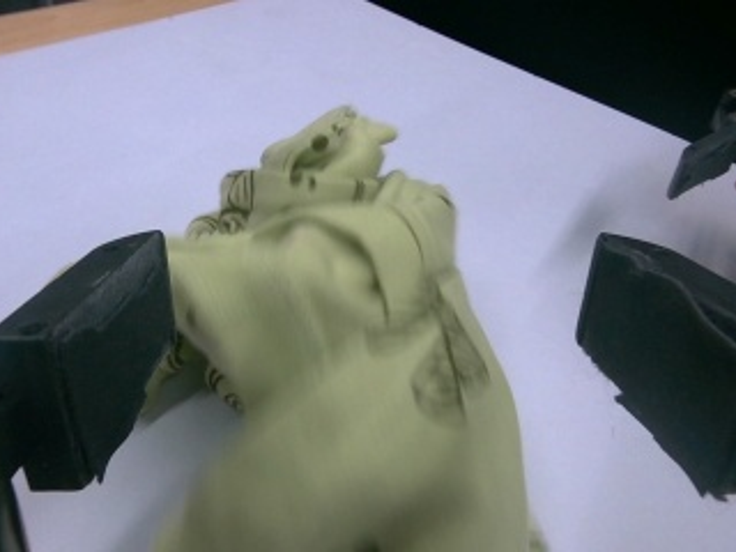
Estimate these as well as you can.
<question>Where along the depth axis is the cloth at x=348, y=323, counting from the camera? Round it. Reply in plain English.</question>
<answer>The cloth at x=348, y=323 sits about 0.12 metres away.</answer>
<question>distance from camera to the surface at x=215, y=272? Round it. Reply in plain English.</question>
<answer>Roughly 0.12 metres from the viewpoint.</answer>
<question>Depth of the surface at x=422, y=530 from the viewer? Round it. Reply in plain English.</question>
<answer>Close to 0.11 metres.</answer>
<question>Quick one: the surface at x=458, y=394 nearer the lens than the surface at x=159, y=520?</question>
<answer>yes</answer>
